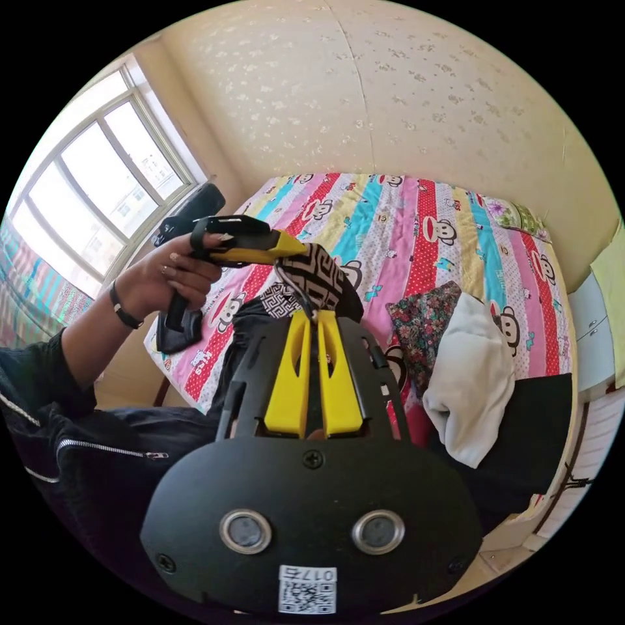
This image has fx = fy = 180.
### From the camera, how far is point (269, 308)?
Approximately 64.8 cm.

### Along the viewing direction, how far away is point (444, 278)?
Approximately 53.9 cm.

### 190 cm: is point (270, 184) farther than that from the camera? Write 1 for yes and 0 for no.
0

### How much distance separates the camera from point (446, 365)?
Approximately 26.6 cm.

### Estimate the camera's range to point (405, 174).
Approximately 85.4 cm.

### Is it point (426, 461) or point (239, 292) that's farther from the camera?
Point (239, 292).

